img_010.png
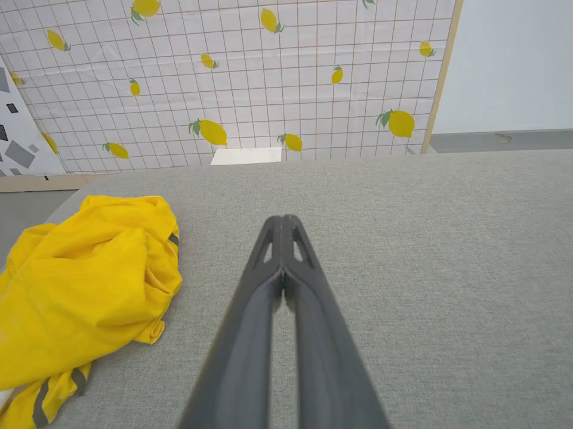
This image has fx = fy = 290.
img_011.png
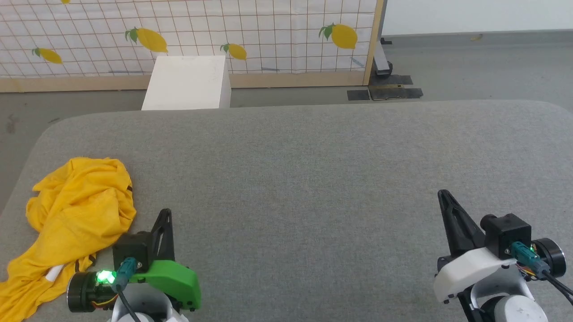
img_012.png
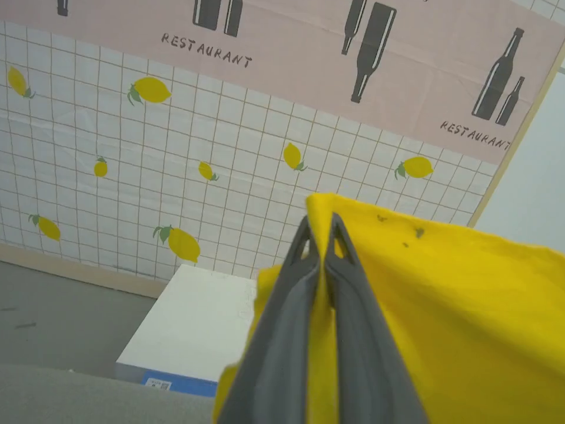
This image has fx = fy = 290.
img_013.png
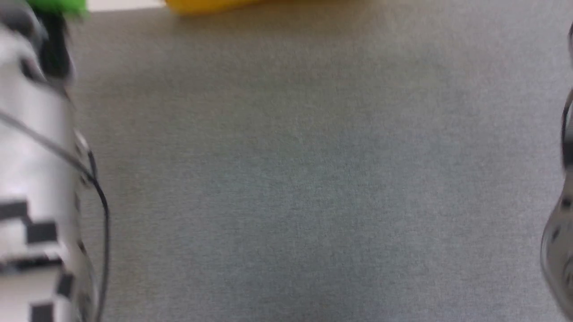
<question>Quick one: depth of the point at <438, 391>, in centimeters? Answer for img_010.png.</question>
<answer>19.1</answer>
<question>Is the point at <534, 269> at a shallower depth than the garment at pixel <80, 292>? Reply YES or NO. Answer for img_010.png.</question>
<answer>NO.</answer>
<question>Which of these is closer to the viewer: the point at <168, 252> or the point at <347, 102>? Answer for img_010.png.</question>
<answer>point at <168, 252></answer>
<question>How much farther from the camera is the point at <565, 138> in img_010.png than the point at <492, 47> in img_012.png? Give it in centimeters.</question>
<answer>62.9</answer>
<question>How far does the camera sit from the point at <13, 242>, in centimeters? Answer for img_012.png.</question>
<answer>79.6</answer>
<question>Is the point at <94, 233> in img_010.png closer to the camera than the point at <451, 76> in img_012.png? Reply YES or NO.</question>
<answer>YES.</answer>
